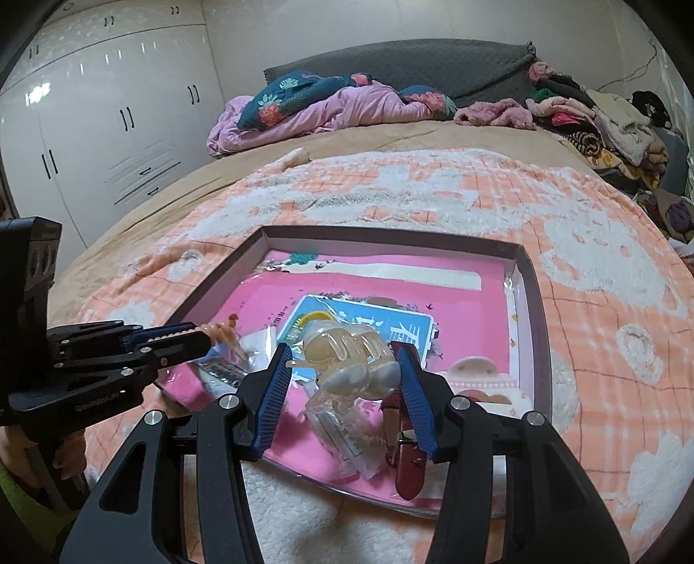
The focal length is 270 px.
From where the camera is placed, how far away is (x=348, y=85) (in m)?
1.312

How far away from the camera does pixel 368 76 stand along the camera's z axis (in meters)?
1.367

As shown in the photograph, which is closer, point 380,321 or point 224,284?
point 380,321

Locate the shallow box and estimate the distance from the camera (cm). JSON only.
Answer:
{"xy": [531, 304], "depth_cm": 17.2}

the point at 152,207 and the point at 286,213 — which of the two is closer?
the point at 286,213

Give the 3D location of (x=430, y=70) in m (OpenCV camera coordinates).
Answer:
(0.590, -1.481, 1.315)

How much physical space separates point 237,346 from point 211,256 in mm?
231

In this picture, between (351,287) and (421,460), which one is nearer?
(421,460)

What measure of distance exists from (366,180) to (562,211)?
0.373 metres

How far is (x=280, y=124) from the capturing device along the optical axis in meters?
1.270

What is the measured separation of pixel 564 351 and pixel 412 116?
4.468ft

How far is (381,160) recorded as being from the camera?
602 mm

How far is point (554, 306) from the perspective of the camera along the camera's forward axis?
0.189 metres

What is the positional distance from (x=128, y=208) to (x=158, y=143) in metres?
0.638

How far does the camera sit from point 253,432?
0.065 meters

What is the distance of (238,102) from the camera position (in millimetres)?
1360

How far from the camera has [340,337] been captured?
0.098 metres

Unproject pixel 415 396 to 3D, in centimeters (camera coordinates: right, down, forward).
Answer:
(2.5, 3.9, 8.6)
